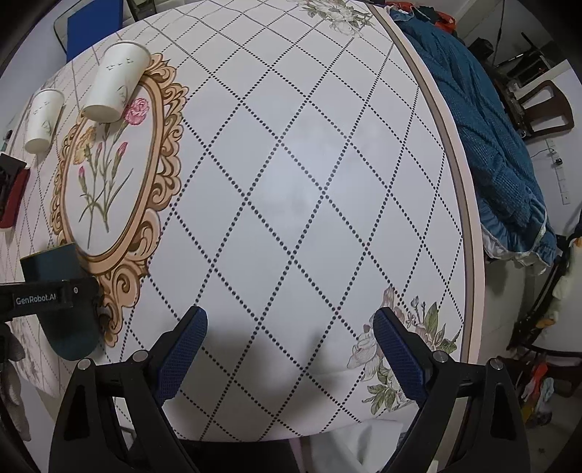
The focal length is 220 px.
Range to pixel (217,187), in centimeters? 18.8
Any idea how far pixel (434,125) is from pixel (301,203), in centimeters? 23.2
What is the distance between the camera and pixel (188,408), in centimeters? 16.9
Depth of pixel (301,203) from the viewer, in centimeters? 19.6
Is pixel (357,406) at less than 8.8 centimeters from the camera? no
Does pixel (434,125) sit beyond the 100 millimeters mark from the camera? yes
